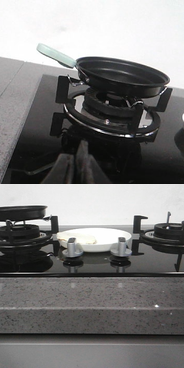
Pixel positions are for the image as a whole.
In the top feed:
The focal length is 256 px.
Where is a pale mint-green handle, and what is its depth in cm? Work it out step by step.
Location: (56, 55)
Opposite edges: (36, 46), (74, 65)
Apparent span = √((74 - 36)² + (65 - 46)²) = 42 px
Physical span ≈ 6.1 cm
Depth = focal length × physical span / apparent span = 256 × 6.1 / 42 = 37.2 cm
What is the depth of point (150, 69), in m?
0.491
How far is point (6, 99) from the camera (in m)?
0.473
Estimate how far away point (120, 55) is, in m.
0.712
